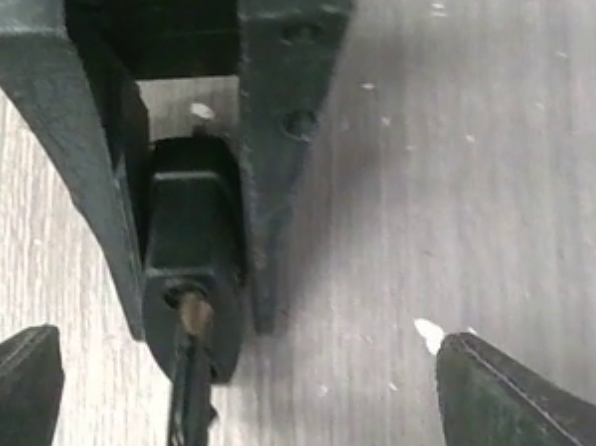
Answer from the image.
<question>Determine whether the point at column 405, row 397 or the point at column 519, row 367 is closer to the camera.
A: the point at column 519, row 367
B: the point at column 405, row 397</question>
<answer>A</answer>
<question>Measure how far the point at column 8, row 357 and the point at column 64, row 361 are from each other.
A: 28.2 centimetres
B: 3.6 centimetres
C: 14.2 centimetres
D: 7.1 centimetres</question>
<answer>C</answer>
<question>Which of these is closer to the viewer: the point at column 64, row 361 or the point at column 280, row 251?
A: the point at column 64, row 361
B: the point at column 280, row 251</question>
<answer>B</answer>
<question>Need the closer of the point at column 110, row 166 and the point at column 533, row 397 to the camera.
A: the point at column 533, row 397
B: the point at column 110, row 166</question>
<answer>A</answer>
<question>how far away is the point at column 8, row 357 from the camera in this shot
A: 12.3 centimetres
B: 45.1 centimetres
C: 86.5 centimetres
D: 23.6 centimetres</question>
<answer>A</answer>
<question>From the point at column 533, row 397, how far is the point at column 519, row 367 in cm?</question>
<answer>1.5 centimetres.</answer>
<question>How far off is the point at column 280, row 251 from the point at column 110, row 166?
A: 5.2 centimetres
B: 2.5 centimetres</question>
<answer>A</answer>
